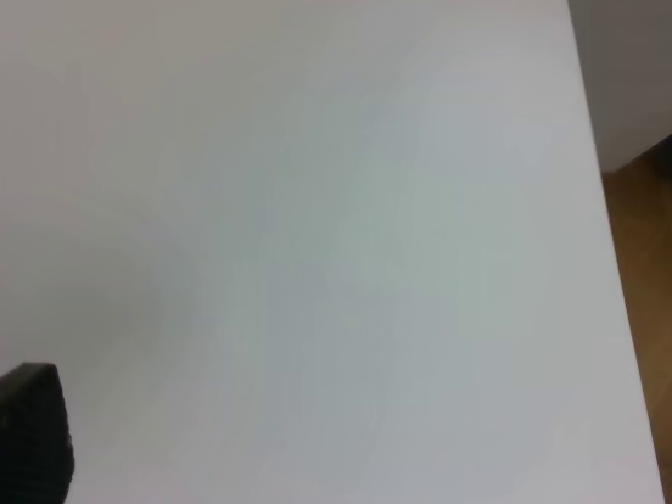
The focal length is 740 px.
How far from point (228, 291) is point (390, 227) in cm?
8.2

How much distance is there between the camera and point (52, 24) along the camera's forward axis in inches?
12.98

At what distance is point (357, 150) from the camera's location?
352 millimetres

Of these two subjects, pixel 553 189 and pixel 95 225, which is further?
pixel 553 189

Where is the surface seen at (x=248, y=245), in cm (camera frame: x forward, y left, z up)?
(32.0, 3.7, 0.3)

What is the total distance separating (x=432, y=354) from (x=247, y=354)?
8.2 cm

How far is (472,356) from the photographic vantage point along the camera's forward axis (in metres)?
0.33

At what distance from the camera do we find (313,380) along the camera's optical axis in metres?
0.31

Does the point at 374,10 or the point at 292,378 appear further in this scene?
the point at 374,10

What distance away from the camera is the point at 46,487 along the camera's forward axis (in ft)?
0.37

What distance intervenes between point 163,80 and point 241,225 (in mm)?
76

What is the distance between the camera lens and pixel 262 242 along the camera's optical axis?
12.69 inches

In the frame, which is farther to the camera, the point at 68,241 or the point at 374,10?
the point at 374,10

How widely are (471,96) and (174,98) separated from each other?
151 mm

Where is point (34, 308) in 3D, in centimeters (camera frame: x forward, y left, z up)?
(28.7, 11.4, -2.1)

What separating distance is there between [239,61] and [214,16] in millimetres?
26

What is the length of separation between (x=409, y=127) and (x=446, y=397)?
13.3 cm

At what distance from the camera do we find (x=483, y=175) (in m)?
0.37

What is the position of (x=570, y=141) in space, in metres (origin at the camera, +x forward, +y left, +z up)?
(0.391, -0.125, 0.059)

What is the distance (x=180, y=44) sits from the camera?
0.34 m

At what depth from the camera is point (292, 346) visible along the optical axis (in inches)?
12.23
